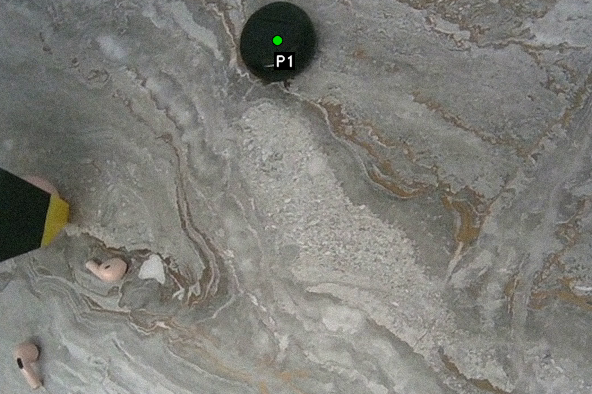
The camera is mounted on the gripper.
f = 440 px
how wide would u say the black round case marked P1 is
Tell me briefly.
The black round case marked P1: about 1.9 inches.
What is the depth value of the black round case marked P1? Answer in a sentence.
I'd estimate 10.5 inches.
